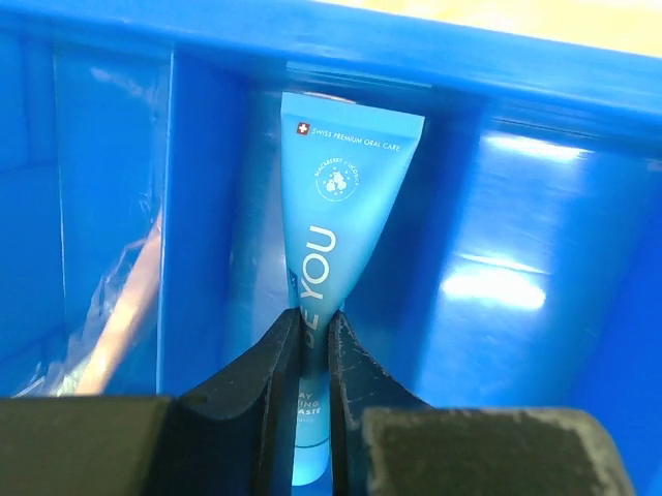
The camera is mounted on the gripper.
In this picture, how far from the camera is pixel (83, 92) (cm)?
around 16.4cm
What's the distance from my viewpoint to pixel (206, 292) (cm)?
around 15.4cm
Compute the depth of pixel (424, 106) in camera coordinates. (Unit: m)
around 0.142m
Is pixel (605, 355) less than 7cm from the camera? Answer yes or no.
no
